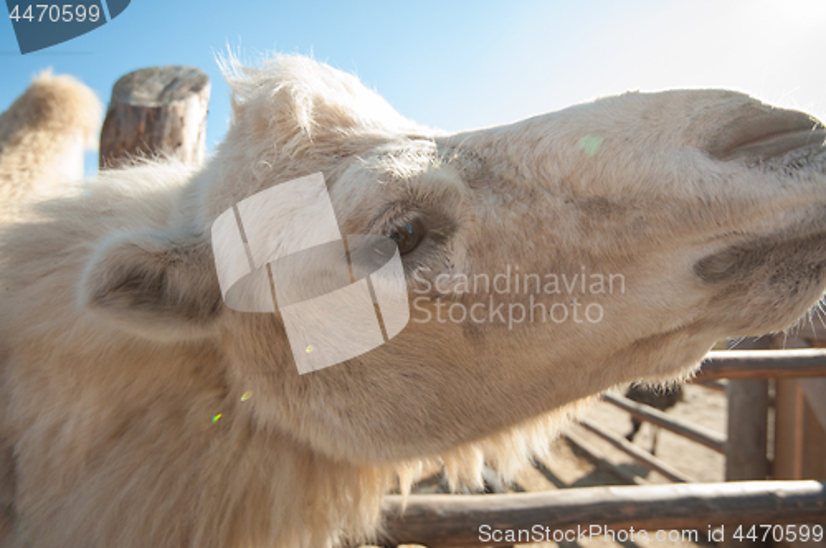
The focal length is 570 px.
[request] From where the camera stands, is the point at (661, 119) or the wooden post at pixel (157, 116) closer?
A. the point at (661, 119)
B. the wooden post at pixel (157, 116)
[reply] A.
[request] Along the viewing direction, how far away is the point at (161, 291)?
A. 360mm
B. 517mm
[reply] B.
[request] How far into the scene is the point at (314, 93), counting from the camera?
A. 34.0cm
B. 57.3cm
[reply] B.
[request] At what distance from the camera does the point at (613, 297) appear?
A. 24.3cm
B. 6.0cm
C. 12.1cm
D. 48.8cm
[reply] D.
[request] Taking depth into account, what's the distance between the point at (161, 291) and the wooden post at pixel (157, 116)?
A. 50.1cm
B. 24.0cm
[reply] A.
